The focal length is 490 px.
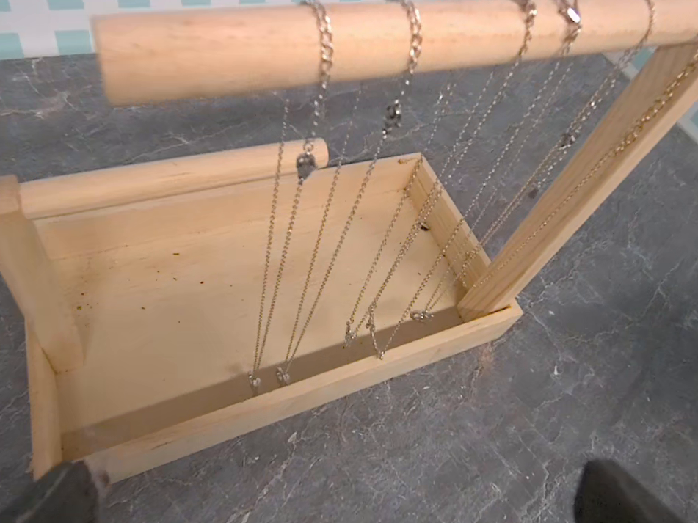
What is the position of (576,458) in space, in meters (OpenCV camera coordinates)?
(0.150, 0.120, 0.348)

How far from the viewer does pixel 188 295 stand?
1.101ft

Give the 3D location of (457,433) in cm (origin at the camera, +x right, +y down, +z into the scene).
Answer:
(7.0, 10.3, 33.5)

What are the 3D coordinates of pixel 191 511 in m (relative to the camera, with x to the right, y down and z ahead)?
(-0.086, 0.125, 0.273)

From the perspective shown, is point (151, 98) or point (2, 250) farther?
point (2, 250)

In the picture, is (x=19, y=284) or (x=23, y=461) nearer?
(x=19, y=284)

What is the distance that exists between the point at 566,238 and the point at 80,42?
467 mm

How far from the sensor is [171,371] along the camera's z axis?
0.307 metres

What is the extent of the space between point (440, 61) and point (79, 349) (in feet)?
0.854

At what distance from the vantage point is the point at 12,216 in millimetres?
179

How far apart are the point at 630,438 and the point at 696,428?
0.060 metres

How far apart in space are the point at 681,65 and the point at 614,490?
17.9cm

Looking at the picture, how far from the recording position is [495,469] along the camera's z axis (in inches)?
12.96

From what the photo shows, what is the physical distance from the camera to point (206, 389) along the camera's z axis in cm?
30.7

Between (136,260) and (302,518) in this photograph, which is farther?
(136,260)

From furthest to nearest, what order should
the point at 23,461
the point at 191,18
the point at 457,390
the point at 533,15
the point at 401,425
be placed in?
the point at 457,390 → the point at 401,425 → the point at 23,461 → the point at 533,15 → the point at 191,18

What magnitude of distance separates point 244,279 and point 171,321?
0.189 feet

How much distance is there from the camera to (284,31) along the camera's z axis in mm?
107

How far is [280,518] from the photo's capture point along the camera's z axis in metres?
0.283

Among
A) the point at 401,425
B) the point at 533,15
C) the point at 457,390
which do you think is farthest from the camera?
the point at 457,390

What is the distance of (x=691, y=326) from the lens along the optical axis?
1.444 feet

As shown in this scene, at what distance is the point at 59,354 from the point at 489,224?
34.6cm

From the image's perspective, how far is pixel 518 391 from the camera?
36.3cm
